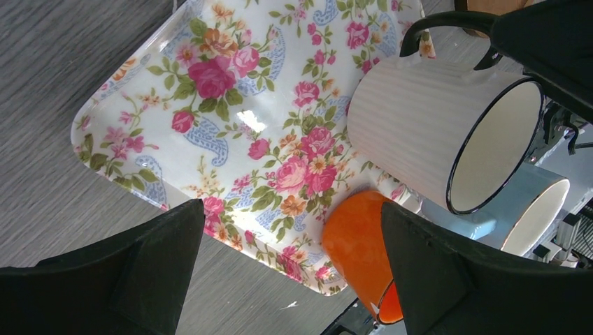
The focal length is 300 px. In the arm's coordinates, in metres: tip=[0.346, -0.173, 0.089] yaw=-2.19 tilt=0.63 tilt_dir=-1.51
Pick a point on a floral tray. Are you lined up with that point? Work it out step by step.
Floral tray: pixel (210, 123)
Going straight down, the gripper lands at: (241, 153)
Offset right in the image ≈ -0.017 m
Offset up in the image ≈ 0.024 m
Image right, in the arm's axes = (cos(yaw), sin(yaw)) = (cos(-2.19), sin(-2.19)) = (-0.580, -0.814)
Image up, in the arm's axes = (-sin(yaw), cos(yaw)) = (0.814, -0.580)
Move = offset right × image right + offset up × image up = -0.017 × (-0.580, -0.814) + 0.024 × (0.814, -0.580) = (0.029, 0.000) m
New position = tip + move = (0.346, -0.173) + (0.029, 0.000) = (0.375, -0.173) m
Distance to move = √(0.029² + 0.000²) = 0.029 m
Lined up (within 0.02 m)? 0.029 ≥ 0.02, so no
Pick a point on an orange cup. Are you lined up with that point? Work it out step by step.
Orange cup: pixel (352, 244)
Going straight down, the gripper lands at: (241, 153)
Offset right in the image ≈ 0.077 m
Offset up in the image ≈ -0.087 m
Image right, in the arm's axes = (cos(yaw), sin(yaw)) = (cos(-2.19), sin(-2.19)) = (-0.580, -0.814)
Image up, in the arm's axes = (-sin(yaw), cos(yaw)) = (0.814, -0.580)
Move = offset right × image right + offset up × image up = 0.077 × (-0.580, -0.814) + (-0.087) × (0.814, -0.580) = (-0.115, -0.012) m
New position = tip + move = (0.346, -0.173) + (-0.115, -0.012) = (0.231, -0.185) m
Distance to move = √((-0.115)² + (-0.012)²) = 0.116 m
Lined up (within 0.02 m)? 0.116 ≥ 0.02, so no
